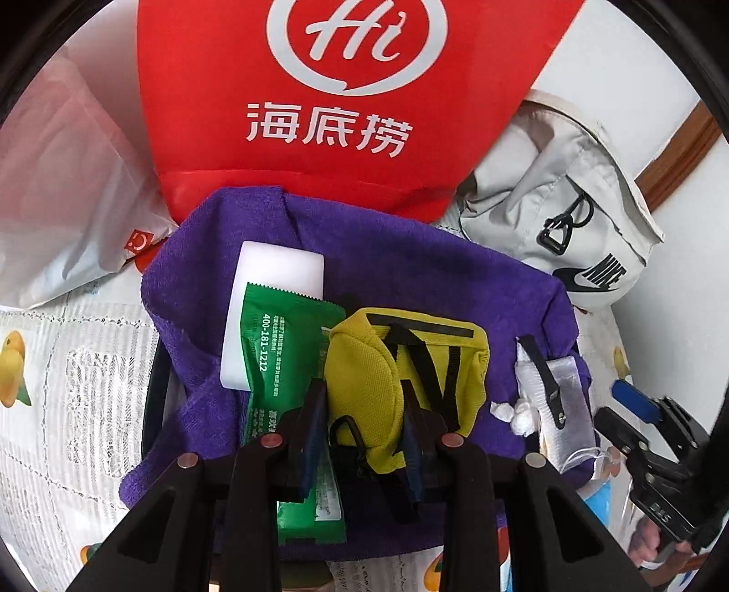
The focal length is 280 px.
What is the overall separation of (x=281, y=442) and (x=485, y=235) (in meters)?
0.246

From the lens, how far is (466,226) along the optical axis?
0.259 m

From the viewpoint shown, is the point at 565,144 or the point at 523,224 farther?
the point at 523,224

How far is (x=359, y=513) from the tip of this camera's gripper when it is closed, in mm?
78

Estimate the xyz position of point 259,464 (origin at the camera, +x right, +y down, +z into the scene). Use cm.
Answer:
(-2.7, 4.0, 6.5)

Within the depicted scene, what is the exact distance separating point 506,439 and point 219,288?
0.227m

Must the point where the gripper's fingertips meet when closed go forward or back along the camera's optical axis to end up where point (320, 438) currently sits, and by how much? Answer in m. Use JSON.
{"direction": "back", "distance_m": 0.038}

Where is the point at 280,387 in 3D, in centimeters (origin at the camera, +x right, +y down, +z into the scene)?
(-3.5, 3.1, 11.6)

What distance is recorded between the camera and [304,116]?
0.123 m

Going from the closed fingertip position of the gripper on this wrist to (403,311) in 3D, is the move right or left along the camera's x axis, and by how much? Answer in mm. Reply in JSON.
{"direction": "right", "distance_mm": 21}

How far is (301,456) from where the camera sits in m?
0.072

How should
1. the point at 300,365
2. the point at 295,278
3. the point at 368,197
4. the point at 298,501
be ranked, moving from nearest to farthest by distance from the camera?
the point at 298,501, the point at 300,365, the point at 295,278, the point at 368,197

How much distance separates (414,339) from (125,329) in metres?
0.179

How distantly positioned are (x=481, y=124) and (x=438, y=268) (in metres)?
0.119

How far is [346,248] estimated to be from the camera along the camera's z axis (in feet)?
0.640

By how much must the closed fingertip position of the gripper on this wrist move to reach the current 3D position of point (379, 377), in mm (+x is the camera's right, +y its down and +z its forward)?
(7, -12, -28)

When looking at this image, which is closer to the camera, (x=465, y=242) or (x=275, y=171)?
(x=275, y=171)

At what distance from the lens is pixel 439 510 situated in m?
0.142

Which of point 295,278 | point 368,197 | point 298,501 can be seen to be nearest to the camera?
point 298,501

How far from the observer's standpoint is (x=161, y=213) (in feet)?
0.546

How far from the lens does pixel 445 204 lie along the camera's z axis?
0.684ft

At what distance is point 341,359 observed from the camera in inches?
4.49

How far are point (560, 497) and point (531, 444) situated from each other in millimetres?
153

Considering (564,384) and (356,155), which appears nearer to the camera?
(356,155)

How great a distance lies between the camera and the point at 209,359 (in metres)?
0.129

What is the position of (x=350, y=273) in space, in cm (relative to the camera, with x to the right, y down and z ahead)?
(-0.7, -3.0, 19.5)
